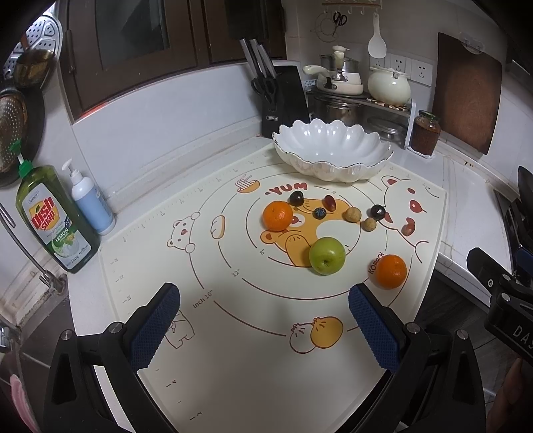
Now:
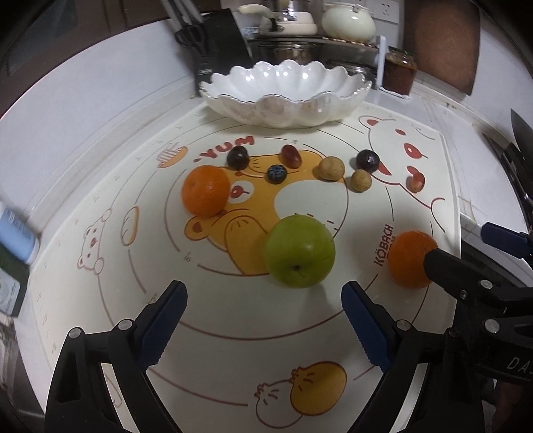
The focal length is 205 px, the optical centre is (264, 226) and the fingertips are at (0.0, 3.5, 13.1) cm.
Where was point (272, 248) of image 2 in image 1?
[313, 250]
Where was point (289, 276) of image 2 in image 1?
[320, 265]
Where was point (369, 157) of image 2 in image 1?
[378, 209]
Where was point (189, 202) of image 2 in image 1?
[268, 222]
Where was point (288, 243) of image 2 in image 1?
[322, 248]
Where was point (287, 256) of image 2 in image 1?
[321, 255]
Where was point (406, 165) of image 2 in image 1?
[406, 217]
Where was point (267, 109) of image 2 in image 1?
[319, 168]
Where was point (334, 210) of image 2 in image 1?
[350, 240]
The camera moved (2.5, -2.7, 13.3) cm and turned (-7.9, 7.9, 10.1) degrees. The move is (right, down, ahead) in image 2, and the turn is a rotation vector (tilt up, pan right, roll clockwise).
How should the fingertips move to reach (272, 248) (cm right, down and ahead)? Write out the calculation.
In image 1: (313, 250)
Lens distortion: small
Corrected for the turn = (313, 250) rotated by (7.9, -7.9, -10.1) degrees = (285, 215)
Parallax in y = 215 − 248 = -33 px
Pixels from centre = 215 − 226 = -11 px
Depth = (focal length × move down − pixels from centre × move ahead) ÷ parallax = (205 × (-2.7) − (-11) × 13.3) ÷ (-33) = (-553.5 − (-146.3)) ÷ (-33) = -407.2 ÷ (-33) = 12.3 cm
Right of the camera = (x − centre x) × depth ÷ focal length = (272 − 264) × 12.3 ÷ 205 = 0.5 cm
Down from the camera = (y − centre y) × depth ÷ focal length = (248 − 226) × 12.3 ÷ 205 = 1.3 cm
From the fingertips = (right, down, depth) − fingertips = (0.5, 1.3, 12.3) − (0.0, 3.5, 13.1) = (0.5, -2.2, -0.8) cm
Between the fingers? no
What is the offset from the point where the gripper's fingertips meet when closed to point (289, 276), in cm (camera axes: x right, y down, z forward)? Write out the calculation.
In image 1: (320, 265)
Lens distortion: small
Corrected for the turn = (320, 265) rotated by (7.9, -7.9, -10.1) degrees = (293, 228)
Parallax in y = 228 − 276 = -48 px
Pixels from centre = 228 − 226 = 2 px
Depth = (focal length × move down − pixels from centre × move ahead) ÷ parallax = (205 × (-2.7) − 2 × 13.3) ÷ (-48) = (-553.5 − 26.6) ÷ (-48) = -580.1 ÷ (-48) = 12.1 cm
Right of the camera = (x − centre x) × depth ÷ focal length = (289 − 264) × 12.1 ÷ 205 = 1.5 cm
Down from the camera = (y − centre y) × depth ÷ focal length = (276 − 226) × 12.1 ÷ 205 = 3.0 cm
From the fingertips = (right, down, depth) − fingertips = (1.5, 3.0, 12.1) − (0.0, 3.5, 13.1) = (1.5, -0.5, -1.0) cm
Between the fingers? yes
